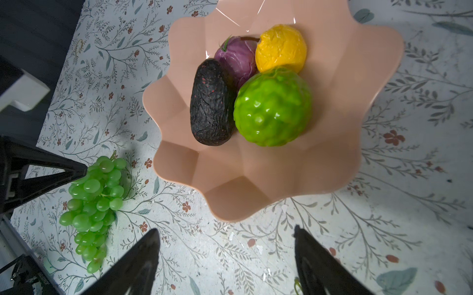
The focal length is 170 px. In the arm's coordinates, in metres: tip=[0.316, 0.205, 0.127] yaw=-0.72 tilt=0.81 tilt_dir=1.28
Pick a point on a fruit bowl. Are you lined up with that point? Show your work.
Fruit bowl: at (244, 175)
Spot straight below the gripper: (265, 212)
Offset right in the picture ≈ -0.016 m
Offset up in the picture ≈ 0.039 m
Picture right, in the arm's axes = (cos(yaw), sin(yaw)) = (cos(-0.72), sin(-0.72)) = (0.752, -0.659)
Picture up, in the arm's axes = (-sin(yaw), cos(yaw)) = (0.659, 0.752)
Move = offset right × picture right + offset up × picture up = -0.016 × (0.752, -0.659) + 0.039 × (0.659, 0.752) = (0.014, 0.040) m
Goal = tip + move = (0.316, 0.205) + (0.014, 0.040) = (0.330, 0.245) m
Distance to move = √(0.014² + 0.040²) = 0.042 m
Lined up (within 0.02 m)? 0.042 ≥ 0.02, so no
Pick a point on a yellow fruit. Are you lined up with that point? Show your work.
Yellow fruit: at (281, 49)
Spot straight below the gripper: (265, 212)
Offset right in the picture ≈ 0.038 m
Offset up in the picture ≈ 0.146 m
Picture right, in the arm's axes = (cos(yaw), sin(yaw)) = (cos(-0.72), sin(-0.72)) = (0.752, -0.659)
Picture up, in the arm's axes = (-sin(yaw), cos(yaw)) = (0.659, 0.752)
Move = offset right × picture right + offset up × picture up = 0.038 × (0.752, -0.659) + 0.146 × (0.659, 0.752) = (0.125, 0.085) m
Goal = tip + move = (0.316, 0.205) + (0.125, 0.085) = (0.441, 0.290) m
Distance to move = √(0.125² + 0.085²) = 0.151 m
Lined up (within 0.02 m)? 0.151 ≥ 0.02, so no
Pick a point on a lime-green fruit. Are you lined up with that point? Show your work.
Lime-green fruit: at (273, 102)
Spot straight below the gripper: (265, 212)
Offset right in the picture ≈ 0.029 m
Offset up in the picture ≈ 0.087 m
Picture right, in the arm's axes = (cos(yaw), sin(yaw)) = (cos(-0.72), sin(-0.72)) = (0.752, -0.659)
Picture up, in the arm's axes = (-sin(yaw), cos(yaw)) = (0.659, 0.752)
Move = offset right × picture right + offset up × picture up = 0.029 × (0.752, -0.659) + 0.087 × (0.659, 0.752) = (0.079, 0.046) m
Goal = tip + move = (0.316, 0.205) + (0.079, 0.046) = (0.395, 0.251) m
Distance to move = √(0.079² + 0.046²) = 0.091 m
Lined up (within 0.02 m)? 0.091 ≥ 0.02, so no
